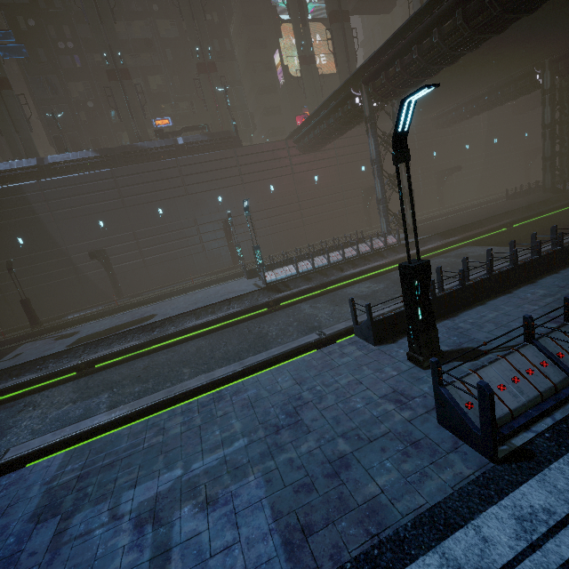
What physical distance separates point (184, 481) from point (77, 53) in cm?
4740

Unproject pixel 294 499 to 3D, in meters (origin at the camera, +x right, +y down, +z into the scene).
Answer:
(0.16, 3.29, 4.36)

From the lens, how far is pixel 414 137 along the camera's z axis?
3750 cm

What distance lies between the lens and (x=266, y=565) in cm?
361

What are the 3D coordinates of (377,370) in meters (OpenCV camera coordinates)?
(2.29, 2.12, 7.02)

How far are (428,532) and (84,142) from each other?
149ft

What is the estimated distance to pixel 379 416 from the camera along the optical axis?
557 centimetres

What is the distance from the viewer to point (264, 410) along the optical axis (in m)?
6.55

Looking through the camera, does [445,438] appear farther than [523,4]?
No

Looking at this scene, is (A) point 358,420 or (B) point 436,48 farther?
(B) point 436,48

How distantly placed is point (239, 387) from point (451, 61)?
2040 centimetres

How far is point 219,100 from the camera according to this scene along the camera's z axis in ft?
108

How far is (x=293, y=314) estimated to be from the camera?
50.6 feet

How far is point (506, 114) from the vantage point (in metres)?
41.8

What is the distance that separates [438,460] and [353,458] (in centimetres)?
131

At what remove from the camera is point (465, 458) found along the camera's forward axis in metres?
4.36

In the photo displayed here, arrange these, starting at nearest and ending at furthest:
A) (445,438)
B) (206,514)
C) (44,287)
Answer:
(206,514) → (445,438) → (44,287)

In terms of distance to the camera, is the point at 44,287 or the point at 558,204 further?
the point at 44,287

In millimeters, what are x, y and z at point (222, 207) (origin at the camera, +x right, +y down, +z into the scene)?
(-6709, -8350, 30891)

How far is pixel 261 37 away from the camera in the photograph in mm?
41844

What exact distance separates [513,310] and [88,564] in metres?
10.9

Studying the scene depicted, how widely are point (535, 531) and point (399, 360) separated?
13.1 feet

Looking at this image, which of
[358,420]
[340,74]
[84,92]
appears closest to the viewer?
[358,420]
